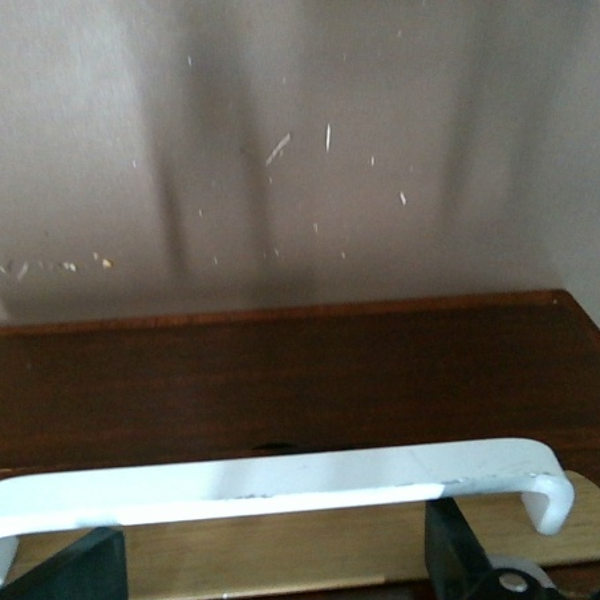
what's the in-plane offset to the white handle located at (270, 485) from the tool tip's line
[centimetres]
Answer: right by 0.2 and up by 2.2
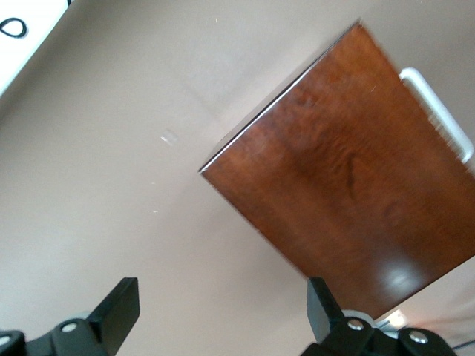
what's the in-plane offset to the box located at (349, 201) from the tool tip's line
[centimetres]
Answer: right by 15.3 and up by 1.8
